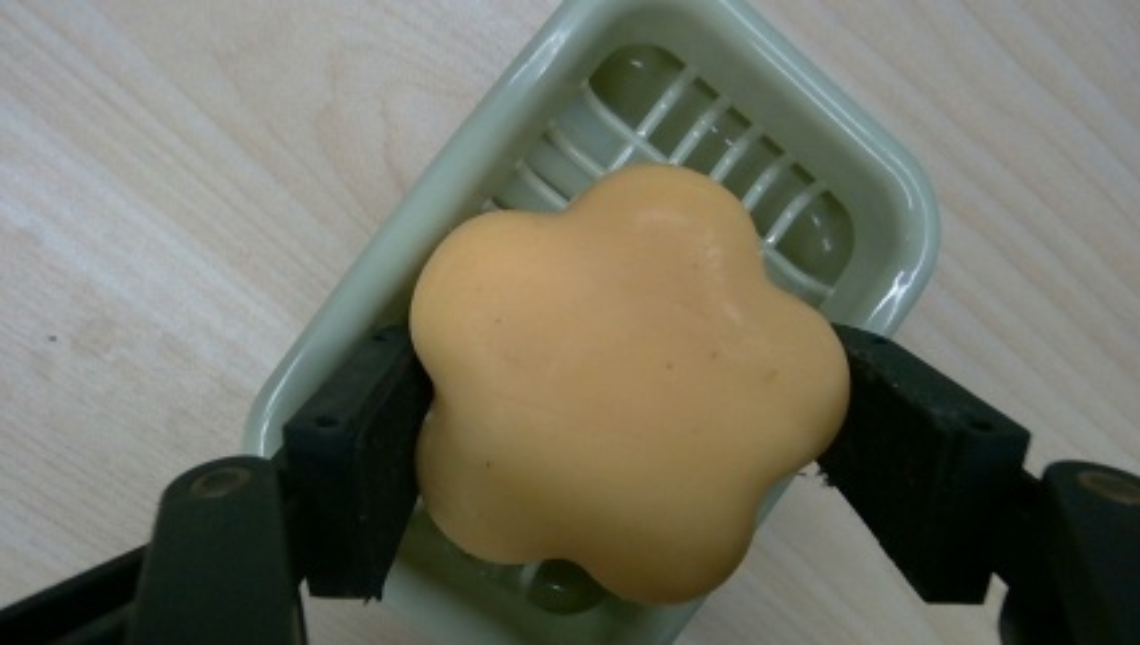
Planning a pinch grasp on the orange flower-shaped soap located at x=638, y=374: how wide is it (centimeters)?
5.5 centimeters
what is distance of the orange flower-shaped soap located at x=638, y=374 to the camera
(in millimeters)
Its depth is about 73 millimeters.
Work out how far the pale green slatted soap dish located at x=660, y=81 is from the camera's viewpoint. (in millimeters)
Its depth is about 118 millimeters.
